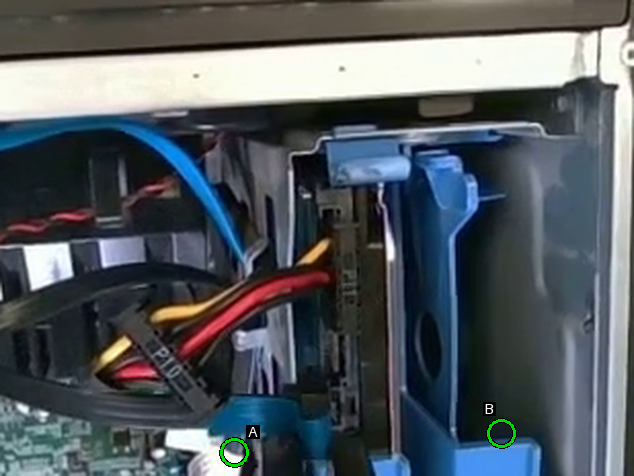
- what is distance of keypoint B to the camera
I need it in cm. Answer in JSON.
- {"result_cm": 24}
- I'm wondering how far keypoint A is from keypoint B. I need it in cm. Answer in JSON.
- {"result_cm": 8}
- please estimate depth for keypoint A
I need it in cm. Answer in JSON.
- {"result_cm": 26}
